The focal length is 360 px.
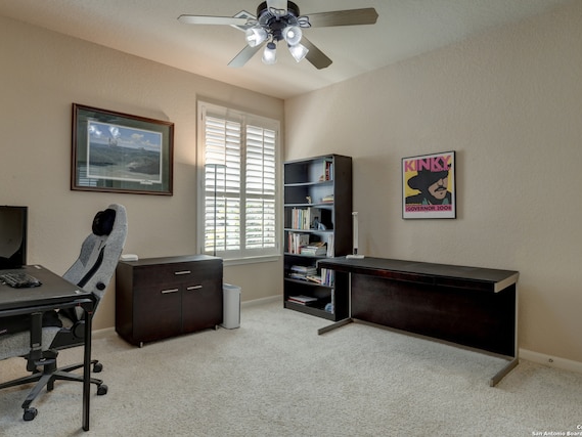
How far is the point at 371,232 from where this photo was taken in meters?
3.97

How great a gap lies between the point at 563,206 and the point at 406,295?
1.47 metres

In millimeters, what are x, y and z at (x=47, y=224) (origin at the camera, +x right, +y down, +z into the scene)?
(-2078, 52, 3124)

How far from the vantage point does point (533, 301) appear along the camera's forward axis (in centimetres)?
289

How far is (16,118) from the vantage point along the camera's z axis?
298cm

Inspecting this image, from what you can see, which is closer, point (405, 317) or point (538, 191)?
point (538, 191)

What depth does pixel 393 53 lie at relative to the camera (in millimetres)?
3552

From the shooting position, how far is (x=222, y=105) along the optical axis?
14.1 feet

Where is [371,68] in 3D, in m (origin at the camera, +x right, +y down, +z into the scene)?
(0.86, -1.61, 3.90)

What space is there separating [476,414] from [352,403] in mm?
698

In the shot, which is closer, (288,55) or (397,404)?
(397,404)

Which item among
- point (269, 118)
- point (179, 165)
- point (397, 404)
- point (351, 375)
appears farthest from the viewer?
point (269, 118)

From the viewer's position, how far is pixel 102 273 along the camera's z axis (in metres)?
2.23

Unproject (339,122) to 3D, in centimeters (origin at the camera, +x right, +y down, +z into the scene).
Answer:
(57, -114, 433)

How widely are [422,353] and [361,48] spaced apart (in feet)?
9.15

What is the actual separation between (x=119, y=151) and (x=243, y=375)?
237cm

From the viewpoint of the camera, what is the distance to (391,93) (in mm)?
3806

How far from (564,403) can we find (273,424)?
1763 millimetres

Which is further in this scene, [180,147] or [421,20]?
[180,147]

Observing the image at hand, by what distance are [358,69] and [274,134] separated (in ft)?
4.63

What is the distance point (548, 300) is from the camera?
2814 mm

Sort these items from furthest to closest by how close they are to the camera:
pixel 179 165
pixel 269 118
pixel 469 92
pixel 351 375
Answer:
pixel 269 118, pixel 179 165, pixel 469 92, pixel 351 375

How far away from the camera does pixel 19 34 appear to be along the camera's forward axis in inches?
118
